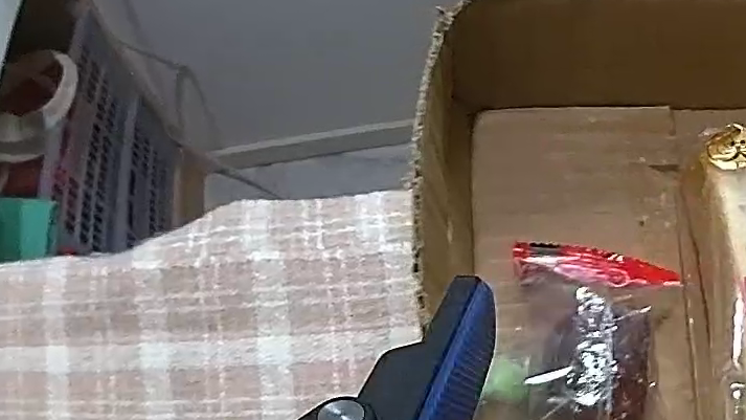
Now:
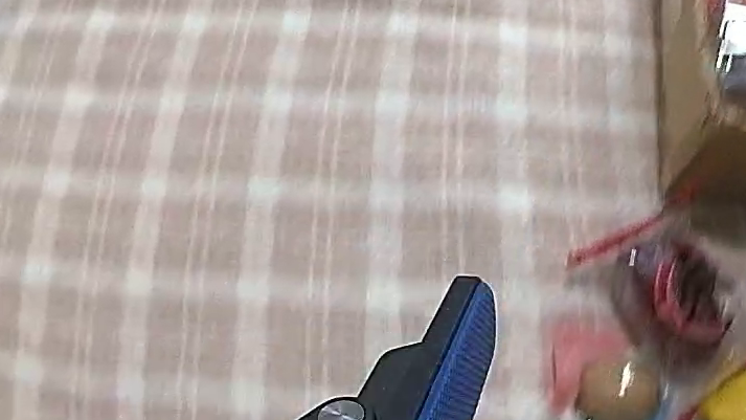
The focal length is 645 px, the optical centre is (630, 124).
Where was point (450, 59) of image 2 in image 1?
[207, 395]
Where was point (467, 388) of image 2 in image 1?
on the gripper
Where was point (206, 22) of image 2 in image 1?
out of view
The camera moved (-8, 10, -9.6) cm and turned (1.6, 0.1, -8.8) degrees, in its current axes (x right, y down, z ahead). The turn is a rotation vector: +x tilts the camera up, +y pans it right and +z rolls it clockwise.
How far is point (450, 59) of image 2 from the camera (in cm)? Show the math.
Match in image 1: (207, 395)
Lens distortion: too large to triangulate
Depth by eye ~ 26.2 cm
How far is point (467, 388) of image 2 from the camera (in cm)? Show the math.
Match in image 1: it moves with the camera, so can't triangulate
Depth by eye ~ 10.1 cm
